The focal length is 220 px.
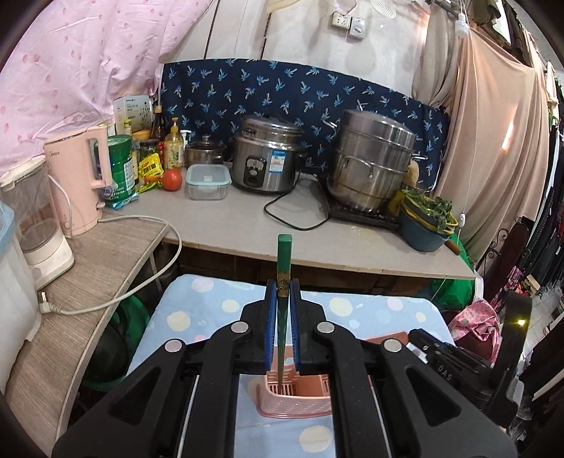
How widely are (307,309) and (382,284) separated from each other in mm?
775

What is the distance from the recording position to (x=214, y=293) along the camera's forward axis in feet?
1.372

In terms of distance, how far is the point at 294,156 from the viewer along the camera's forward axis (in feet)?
2.367

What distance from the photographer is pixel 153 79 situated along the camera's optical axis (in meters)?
0.687

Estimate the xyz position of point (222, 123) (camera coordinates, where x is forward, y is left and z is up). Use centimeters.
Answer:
(89.9, 28.0, 49.0)

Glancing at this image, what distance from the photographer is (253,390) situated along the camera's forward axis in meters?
0.262

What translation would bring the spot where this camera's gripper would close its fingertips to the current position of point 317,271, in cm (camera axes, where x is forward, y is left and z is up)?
(47.7, -10.1, -8.7)

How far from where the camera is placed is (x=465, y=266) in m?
0.622

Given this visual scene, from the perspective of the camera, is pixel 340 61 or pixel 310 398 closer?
pixel 310 398

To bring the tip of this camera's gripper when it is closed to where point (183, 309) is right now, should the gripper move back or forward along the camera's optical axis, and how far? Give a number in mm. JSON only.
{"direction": "forward", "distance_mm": 236}

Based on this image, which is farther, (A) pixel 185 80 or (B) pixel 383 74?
(B) pixel 383 74

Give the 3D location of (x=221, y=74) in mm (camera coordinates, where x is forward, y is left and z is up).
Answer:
(748, 266, 676)

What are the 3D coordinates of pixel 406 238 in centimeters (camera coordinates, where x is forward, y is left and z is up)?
(67.3, -43.7, -3.6)

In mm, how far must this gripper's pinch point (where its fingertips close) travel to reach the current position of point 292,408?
191

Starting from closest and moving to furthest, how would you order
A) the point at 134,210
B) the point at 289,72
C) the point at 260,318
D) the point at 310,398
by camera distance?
the point at 260,318, the point at 310,398, the point at 134,210, the point at 289,72

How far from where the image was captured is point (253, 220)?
0.612 m

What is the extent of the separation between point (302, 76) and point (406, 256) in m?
0.809

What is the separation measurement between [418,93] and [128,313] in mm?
1548

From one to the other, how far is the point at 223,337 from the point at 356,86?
1025 mm

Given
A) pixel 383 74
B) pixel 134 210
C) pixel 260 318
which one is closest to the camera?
pixel 260 318

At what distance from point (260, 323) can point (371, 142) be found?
0.637 meters

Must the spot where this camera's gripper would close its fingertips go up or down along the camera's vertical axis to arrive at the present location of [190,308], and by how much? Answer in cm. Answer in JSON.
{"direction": "down", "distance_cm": 12.1}

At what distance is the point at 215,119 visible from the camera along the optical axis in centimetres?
88.8

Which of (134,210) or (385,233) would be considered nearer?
(134,210)

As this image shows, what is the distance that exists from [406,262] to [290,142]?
0.541m

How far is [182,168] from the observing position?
2.720 feet

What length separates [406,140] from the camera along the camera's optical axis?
1.837ft
